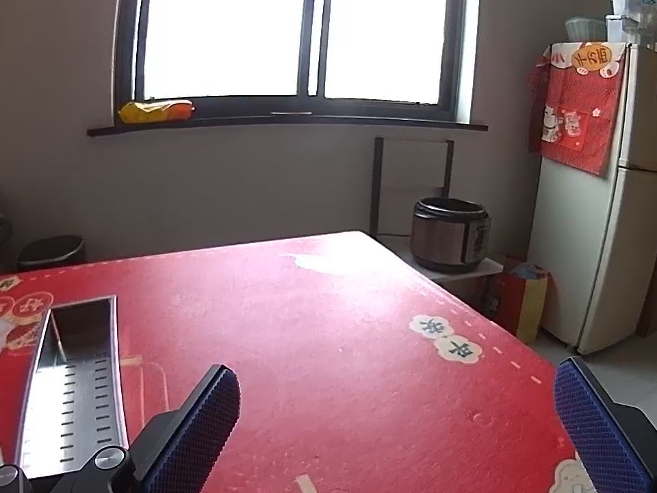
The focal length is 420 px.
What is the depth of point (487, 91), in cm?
174.7
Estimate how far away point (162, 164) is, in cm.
121.4
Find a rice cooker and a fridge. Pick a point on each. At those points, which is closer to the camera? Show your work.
Rice cooker: pixel (447, 229), depth ≈ 138.7 cm
Fridge: pixel (595, 229), depth ≈ 160.0 cm
Depths: 138.7 < 160.0
Closer to the camera: rice cooker
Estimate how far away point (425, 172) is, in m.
1.721
